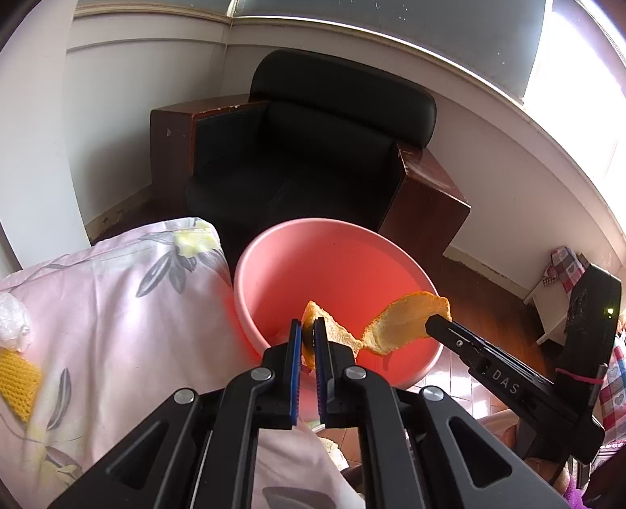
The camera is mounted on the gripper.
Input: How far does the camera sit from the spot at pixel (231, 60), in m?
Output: 1.036 metres
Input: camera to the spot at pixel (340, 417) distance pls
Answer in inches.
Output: 2.5 inches
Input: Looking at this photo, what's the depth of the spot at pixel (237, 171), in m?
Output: 0.721 metres
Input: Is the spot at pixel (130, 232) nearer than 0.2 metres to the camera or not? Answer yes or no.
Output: no
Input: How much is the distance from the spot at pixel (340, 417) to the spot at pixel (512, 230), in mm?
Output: 1568 millimetres
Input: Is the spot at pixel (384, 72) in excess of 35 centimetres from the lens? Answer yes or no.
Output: yes
